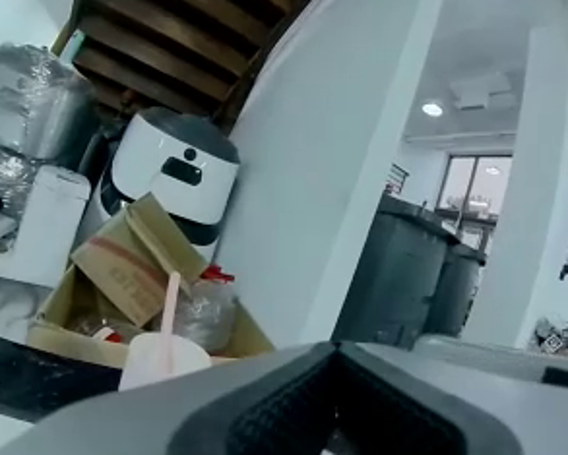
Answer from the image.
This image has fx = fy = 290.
The depth at the cup @ (x=165, y=359) is 28.9 centimeters.
Relative to the point at (x=274, y=169), the point at (x=218, y=101) is further back by 83.7 centimeters.
The photo places the point at (x=351, y=285) at a depth of 105.7 centimeters.
Of the point at (x=421, y=252) and the point at (x=97, y=285), the one sitting further away is the point at (x=421, y=252).
From where the picture was taken, the point at (x=109, y=196) is about 111.4 centimeters away.
The depth of the point at (x=448, y=241) is 113.0 centimeters.
As the crow flies, the point at (x=109, y=196) to the point at (x=448, y=241) is 140.9 centimeters.
